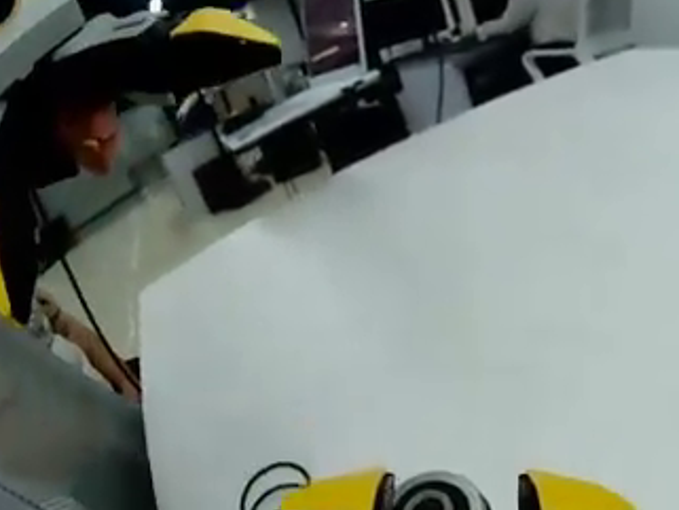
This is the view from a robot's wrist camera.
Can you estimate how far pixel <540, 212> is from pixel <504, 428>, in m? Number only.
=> 0.214
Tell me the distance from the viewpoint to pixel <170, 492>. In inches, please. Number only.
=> 9.3
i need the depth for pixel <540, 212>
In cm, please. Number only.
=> 34.0
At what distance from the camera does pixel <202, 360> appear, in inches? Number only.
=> 13.8
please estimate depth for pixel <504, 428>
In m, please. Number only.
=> 0.186
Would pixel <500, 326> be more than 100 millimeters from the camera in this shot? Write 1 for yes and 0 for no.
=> 1
